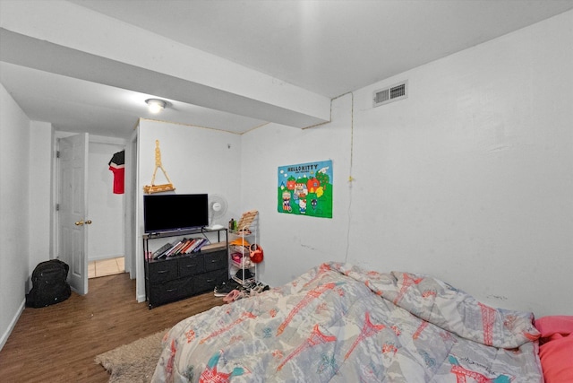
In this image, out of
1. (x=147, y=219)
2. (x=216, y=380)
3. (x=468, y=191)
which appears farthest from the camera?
(x=147, y=219)

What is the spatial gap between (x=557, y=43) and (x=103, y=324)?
4502 millimetres

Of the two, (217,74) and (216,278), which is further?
(216,278)

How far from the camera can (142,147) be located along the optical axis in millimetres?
3334

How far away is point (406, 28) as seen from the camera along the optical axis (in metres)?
1.56

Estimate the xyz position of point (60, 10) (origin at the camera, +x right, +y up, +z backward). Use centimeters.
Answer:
(-120, 96, -130)

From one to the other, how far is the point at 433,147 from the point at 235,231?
2.85 meters

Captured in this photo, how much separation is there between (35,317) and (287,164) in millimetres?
3481

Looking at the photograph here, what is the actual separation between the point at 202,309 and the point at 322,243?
170 cm

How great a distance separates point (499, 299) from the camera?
165 centimetres

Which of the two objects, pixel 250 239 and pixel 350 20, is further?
pixel 250 239

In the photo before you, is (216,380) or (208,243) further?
(208,243)

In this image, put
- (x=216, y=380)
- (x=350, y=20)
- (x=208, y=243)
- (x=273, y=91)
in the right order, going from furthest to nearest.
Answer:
(x=208, y=243) → (x=273, y=91) → (x=350, y=20) → (x=216, y=380)

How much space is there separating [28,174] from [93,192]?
5.34 feet

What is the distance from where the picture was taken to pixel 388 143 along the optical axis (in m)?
2.24

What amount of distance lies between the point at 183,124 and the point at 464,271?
3.74m

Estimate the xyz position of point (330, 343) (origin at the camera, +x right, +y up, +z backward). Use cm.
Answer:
(26, -87, -141)

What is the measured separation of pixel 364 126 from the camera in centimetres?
242

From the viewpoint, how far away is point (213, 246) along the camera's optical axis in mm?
3746

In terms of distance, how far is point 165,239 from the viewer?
3518 millimetres

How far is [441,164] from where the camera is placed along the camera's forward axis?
6.27 ft

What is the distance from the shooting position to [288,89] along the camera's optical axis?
232 cm

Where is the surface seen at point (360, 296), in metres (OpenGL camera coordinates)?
(0.54, -0.77, -1.80)
